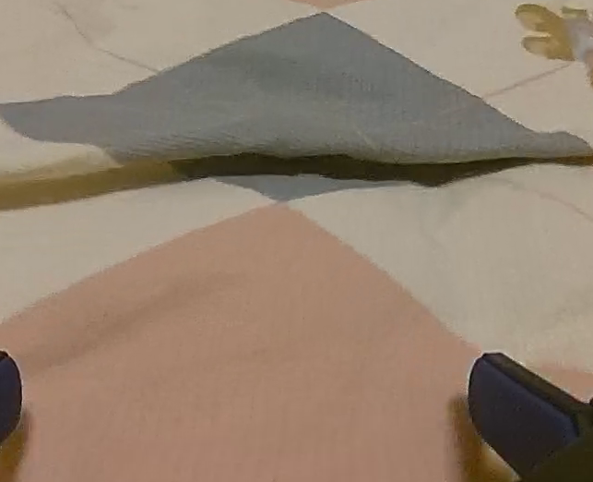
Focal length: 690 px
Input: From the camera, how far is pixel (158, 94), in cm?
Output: 24.3 centimetres.
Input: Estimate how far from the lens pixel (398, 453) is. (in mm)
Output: 160 millimetres.
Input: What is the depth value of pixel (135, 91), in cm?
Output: 24.6 centimetres.
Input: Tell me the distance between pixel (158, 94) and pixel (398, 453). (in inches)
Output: 6.0 inches.
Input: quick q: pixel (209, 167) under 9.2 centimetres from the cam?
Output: No.
